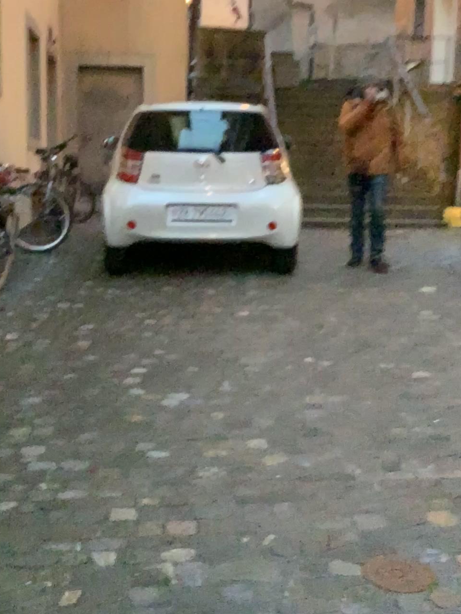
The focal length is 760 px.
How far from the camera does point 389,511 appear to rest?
2.55 metres

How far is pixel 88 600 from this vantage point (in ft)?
6.74

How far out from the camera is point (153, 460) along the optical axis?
9.56 ft

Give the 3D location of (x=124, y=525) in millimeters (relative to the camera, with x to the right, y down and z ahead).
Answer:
(-338, 692, 2444)

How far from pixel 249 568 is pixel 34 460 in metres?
1.05

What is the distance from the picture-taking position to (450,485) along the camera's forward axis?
8.99 feet

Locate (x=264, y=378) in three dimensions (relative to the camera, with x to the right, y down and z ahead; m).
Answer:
(0.17, 0.36, 3.85)

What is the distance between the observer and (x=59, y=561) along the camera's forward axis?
224cm

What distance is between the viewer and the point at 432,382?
382cm

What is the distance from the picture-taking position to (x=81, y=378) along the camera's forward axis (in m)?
3.83

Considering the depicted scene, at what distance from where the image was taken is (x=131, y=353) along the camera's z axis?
4228mm

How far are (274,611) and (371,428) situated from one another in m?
1.32

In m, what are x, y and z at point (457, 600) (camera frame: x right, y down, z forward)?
(0.60, 0.77, 2.10)

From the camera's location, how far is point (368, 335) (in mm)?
4616
